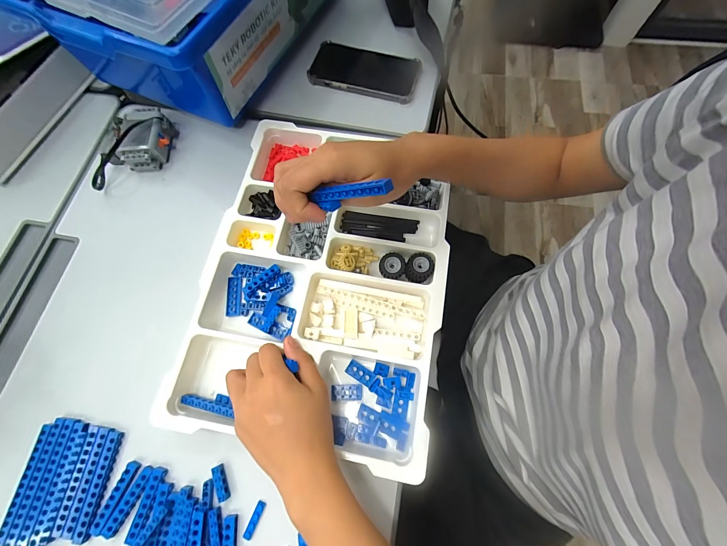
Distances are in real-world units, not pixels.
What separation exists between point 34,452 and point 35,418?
0.03 m

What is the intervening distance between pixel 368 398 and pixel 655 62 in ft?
5.59

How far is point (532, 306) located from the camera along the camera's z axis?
0.35 meters

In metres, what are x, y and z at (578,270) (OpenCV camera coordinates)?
(0.206, -0.002, 0.293)

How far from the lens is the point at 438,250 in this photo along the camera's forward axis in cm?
34.8

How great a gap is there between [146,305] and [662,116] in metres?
0.56

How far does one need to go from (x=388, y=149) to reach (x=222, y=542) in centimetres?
38.9

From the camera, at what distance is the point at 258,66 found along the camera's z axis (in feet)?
1.37

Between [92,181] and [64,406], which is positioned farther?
[92,181]

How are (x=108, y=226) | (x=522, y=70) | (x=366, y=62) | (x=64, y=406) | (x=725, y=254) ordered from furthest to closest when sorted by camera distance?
(x=522, y=70) → (x=366, y=62) → (x=108, y=226) → (x=64, y=406) → (x=725, y=254)

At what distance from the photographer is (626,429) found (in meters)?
0.21

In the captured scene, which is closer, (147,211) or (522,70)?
(147,211)

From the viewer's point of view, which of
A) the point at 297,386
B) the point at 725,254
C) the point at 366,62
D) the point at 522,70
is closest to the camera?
the point at 725,254

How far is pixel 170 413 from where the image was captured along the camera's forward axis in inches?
11.79

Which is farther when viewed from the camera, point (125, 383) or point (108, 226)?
point (108, 226)

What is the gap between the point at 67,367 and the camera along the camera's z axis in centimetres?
35.1

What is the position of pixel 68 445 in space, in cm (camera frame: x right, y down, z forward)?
(-30.4, 17.7, 31.5)

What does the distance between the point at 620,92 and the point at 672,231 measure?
4.851 ft

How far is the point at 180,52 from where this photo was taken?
30.4 centimetres

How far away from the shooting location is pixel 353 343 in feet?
1.11

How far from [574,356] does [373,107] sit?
43.5 cm

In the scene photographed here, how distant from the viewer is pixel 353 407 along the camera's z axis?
1.062 feet

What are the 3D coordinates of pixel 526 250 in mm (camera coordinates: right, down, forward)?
(558, -78, 1047)
